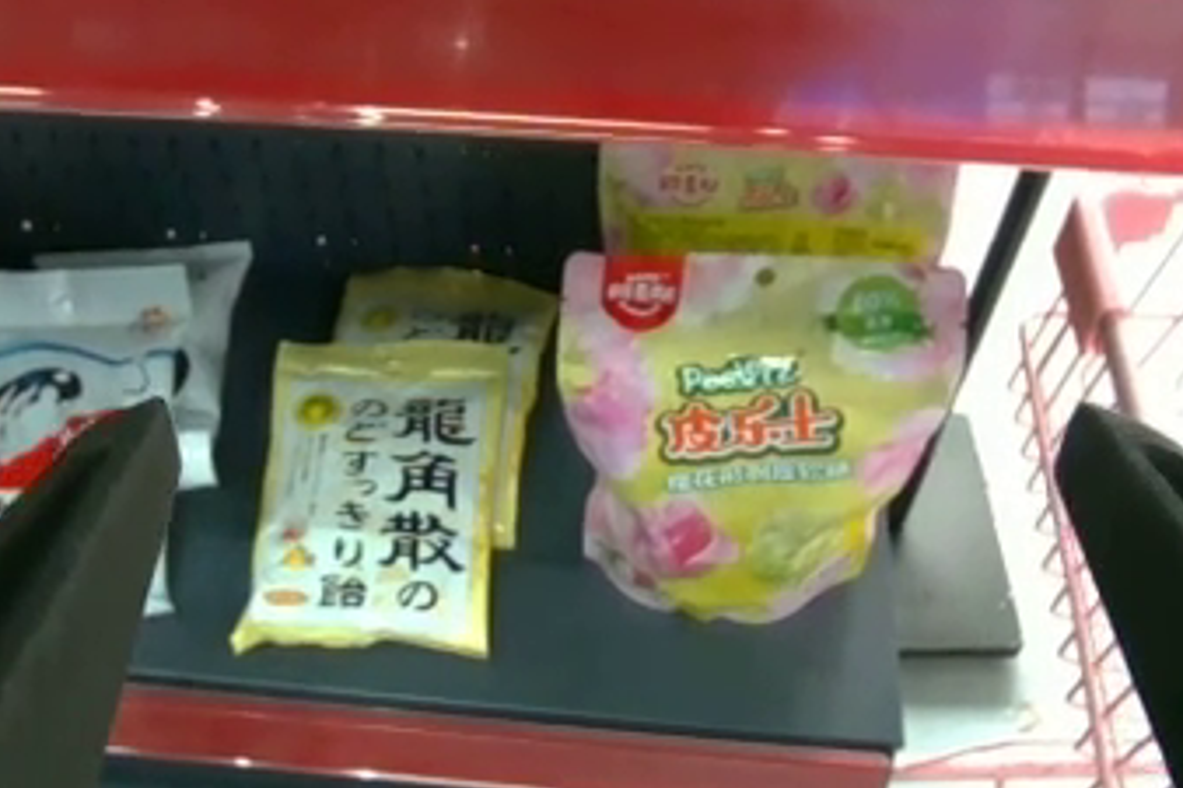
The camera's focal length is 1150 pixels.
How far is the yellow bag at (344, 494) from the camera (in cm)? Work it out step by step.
Actual span: about 12.4 cm
Opposite edges: (265, 489), (491, 506)
Span in the image = sqrt((491 - 265)^2 + (506 - 489)^2) = 227 px
Distance = focal length * actual span / span in the image = 1150 * 12.4 / 227 = 62.8 cm
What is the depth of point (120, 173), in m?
0.698
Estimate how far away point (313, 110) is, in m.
0.246
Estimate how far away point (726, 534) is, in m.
0.562
